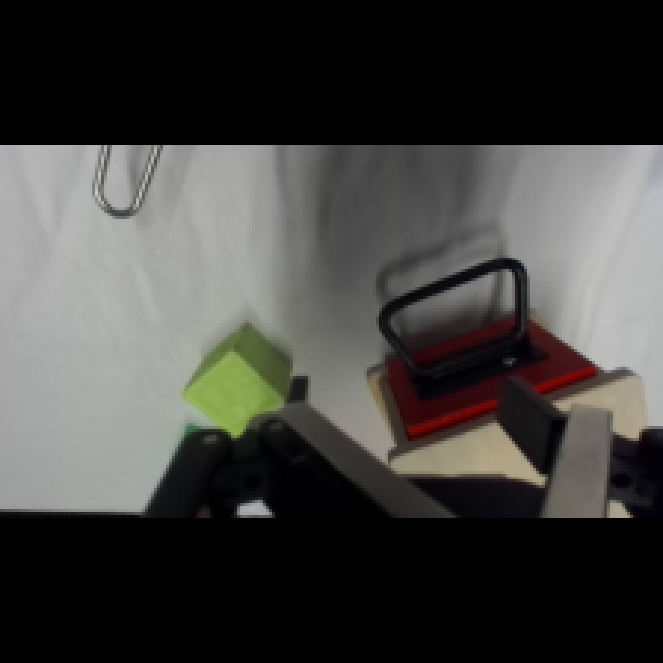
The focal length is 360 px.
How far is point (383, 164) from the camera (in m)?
0.25
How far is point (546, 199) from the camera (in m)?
0.27
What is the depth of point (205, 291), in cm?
28.4
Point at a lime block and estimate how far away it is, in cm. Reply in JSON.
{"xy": [235, 380], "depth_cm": 26.3}
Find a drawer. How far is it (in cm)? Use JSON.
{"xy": [489, 401], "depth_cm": 22.4}
